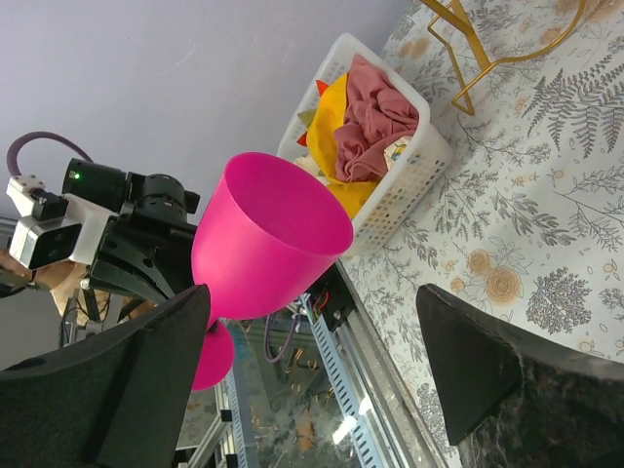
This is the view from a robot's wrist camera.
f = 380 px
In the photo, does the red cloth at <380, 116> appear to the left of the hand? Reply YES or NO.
NO.
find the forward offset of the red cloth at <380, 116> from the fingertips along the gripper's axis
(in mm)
346 mm.
